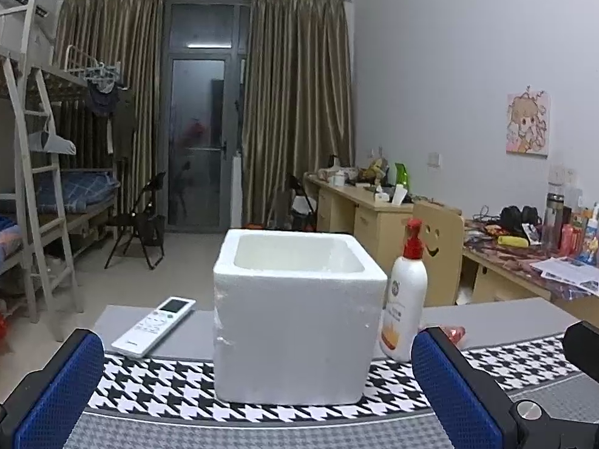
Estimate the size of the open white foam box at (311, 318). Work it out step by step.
Physical span ≈ 17.1 cm
Edge pixels: (214, 315), (380, 321)
Apparent span = sqrt((380 - 214)^2 + (321 - 315)^2) = 166 px
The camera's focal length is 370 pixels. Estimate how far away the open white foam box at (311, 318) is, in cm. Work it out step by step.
Distance from the camera = focal length * physical span / apparent span = 370 * 17.1 / 166 = 38.1 cm
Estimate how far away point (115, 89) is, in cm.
281.3
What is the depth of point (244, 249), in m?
0.511
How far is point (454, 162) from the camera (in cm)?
207.0
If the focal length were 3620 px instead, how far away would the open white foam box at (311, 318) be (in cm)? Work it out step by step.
Distance from the camera = focal length * physical span / apparent span = 3620 * 17.1 / 166 = 372.9 cm
